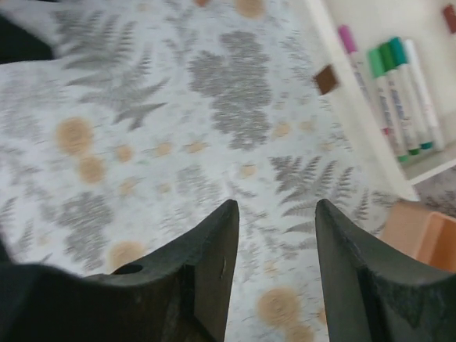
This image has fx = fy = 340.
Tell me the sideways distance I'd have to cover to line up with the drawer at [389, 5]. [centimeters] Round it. right: 12
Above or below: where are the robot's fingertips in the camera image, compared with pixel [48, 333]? above
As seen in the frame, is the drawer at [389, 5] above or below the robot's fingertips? above
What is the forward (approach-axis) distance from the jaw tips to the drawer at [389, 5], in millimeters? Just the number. 292
